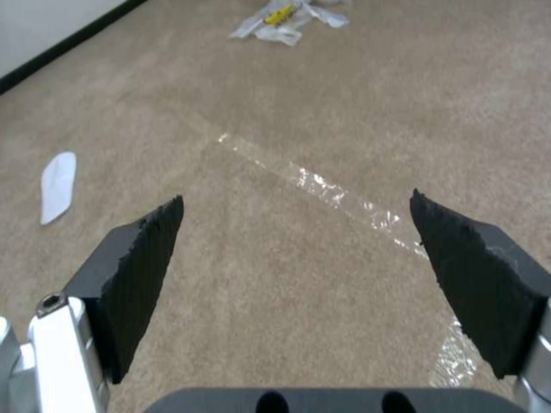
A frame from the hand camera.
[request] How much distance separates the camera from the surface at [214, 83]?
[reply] It's 96.7 cm away.
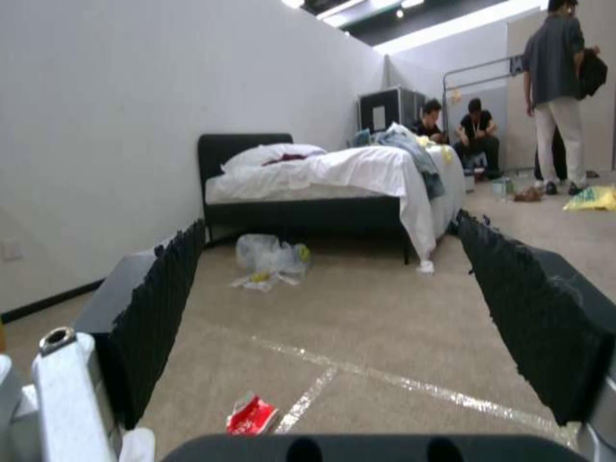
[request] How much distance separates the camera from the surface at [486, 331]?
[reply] It's 117.4 cm away.
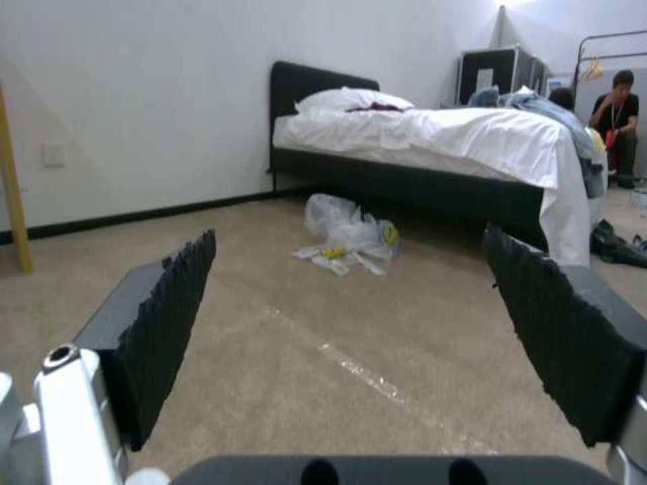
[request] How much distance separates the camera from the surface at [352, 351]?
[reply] It's 98.5 cm away.
